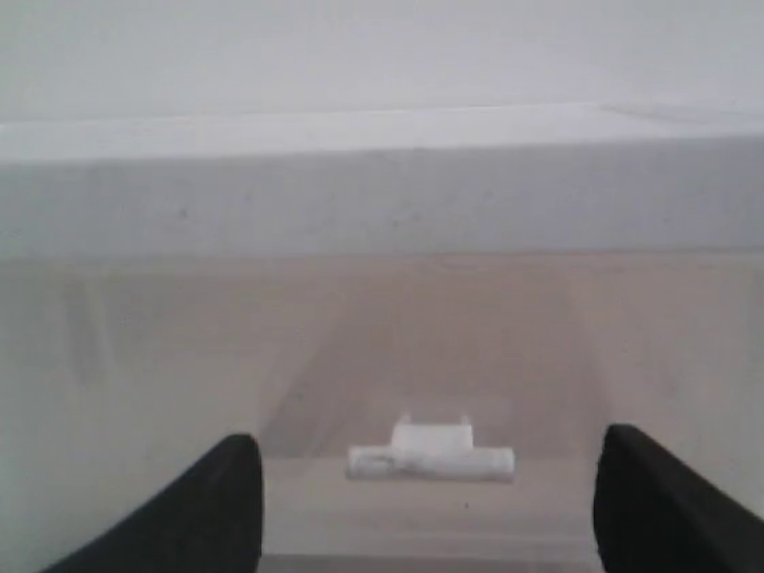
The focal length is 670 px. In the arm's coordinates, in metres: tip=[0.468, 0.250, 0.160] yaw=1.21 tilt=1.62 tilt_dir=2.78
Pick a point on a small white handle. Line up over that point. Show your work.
Small white handle: at (431, 460)
Going straight down, the gripper lands at: (430, 477)
Error right in the image ≈ 0.001 m
Error up in the image ≈ 0.001 m
Image right, in the arm's axes = (cos(yaw), sin(yaw)) = (cos(1.21), sin(1.21)) = (0.353, 0.936)
Image up, in the arm's axes = (-sin(yaw), cos(yaw)) = (-0.936, 0.353)
Move = error right · image right + error up · image up = 0.001 · (0.353, 0.936) + 0.001 · (-0.936, 0.353) = (-0.001, 0.001) m
Goal = tip + move = (0.468, 0.250) + (-0.001, 0.001) = (0.467, 0.251) m
Length of the move = √((-0.001)² + 0.001²) = 0.001 m
Already lined up (within 0.02 m)? 0.001 < 0.02, so yes
